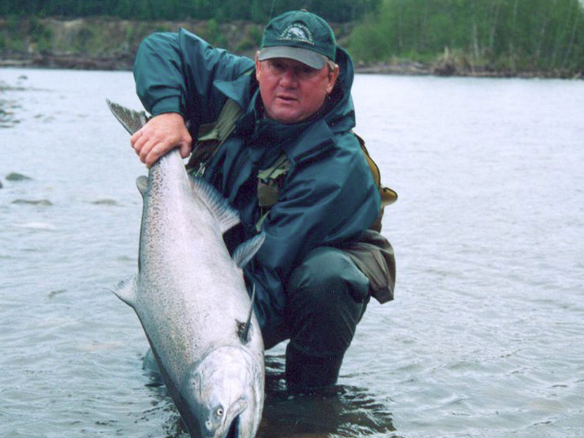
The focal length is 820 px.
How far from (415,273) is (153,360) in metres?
2.92

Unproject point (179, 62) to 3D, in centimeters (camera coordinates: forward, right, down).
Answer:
(392, -54, -75)

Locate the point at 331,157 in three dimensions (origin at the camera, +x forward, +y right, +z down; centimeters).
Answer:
(341, 17, -26)

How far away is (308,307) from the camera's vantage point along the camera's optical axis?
3373mm

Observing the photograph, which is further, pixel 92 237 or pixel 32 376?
pixel 92 237

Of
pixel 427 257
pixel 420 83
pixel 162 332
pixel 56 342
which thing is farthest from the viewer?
pixel 420 83

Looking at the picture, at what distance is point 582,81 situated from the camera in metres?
70.6

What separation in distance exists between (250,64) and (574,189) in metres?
8.33

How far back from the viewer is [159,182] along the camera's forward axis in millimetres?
3238

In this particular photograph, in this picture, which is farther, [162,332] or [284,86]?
[284,86]

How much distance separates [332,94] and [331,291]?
0.93m

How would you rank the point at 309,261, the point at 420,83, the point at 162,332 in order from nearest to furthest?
the point at 162,332
the point at 309,261
the point at 420,83

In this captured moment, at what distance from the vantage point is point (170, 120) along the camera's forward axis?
3.53 metres

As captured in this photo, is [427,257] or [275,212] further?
[427,257]

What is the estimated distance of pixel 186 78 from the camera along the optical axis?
13.0 ft

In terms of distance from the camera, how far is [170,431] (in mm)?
3283

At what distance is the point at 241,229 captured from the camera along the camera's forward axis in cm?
370

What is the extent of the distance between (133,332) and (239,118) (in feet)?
5.28

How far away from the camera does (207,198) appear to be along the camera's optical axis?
3.40 meters

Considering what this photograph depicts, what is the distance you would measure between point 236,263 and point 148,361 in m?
1.16

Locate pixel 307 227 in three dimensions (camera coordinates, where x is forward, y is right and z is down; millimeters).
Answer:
(3309, 64, 34)

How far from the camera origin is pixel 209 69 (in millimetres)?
3982

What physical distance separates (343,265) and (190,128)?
1158 mm
